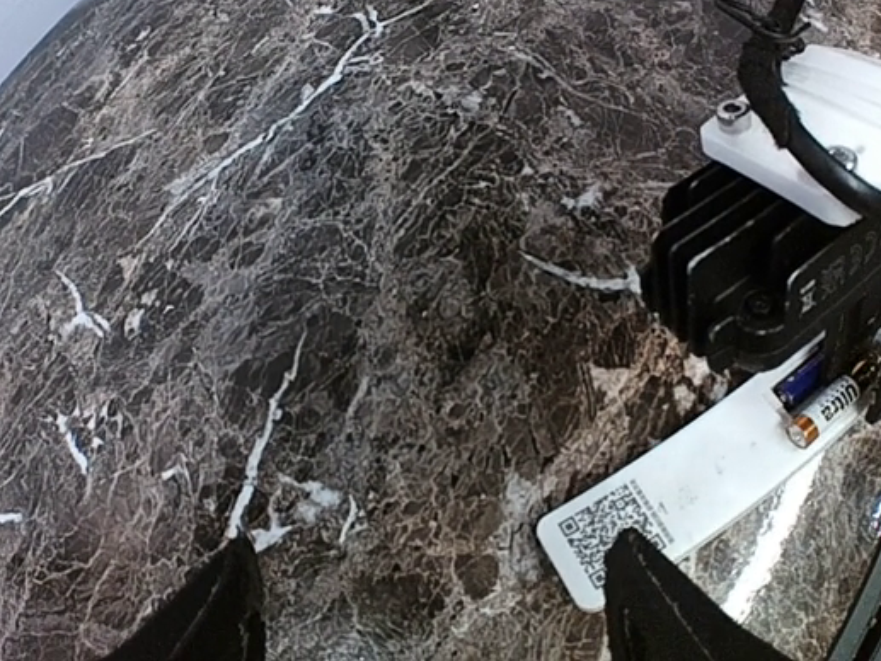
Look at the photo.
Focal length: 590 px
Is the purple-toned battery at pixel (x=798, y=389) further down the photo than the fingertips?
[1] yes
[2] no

2

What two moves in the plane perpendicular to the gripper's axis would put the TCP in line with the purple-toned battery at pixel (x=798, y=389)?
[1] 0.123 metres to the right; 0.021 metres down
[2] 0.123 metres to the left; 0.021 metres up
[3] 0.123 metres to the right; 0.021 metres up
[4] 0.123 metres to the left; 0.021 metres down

1

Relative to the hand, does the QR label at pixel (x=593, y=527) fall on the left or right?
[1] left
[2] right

2

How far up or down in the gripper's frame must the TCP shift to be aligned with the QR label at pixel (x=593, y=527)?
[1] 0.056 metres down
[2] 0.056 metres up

1

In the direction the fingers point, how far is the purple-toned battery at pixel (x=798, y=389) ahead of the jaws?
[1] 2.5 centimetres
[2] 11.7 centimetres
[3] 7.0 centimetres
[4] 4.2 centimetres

3

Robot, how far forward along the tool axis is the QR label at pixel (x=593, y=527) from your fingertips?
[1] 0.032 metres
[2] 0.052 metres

2

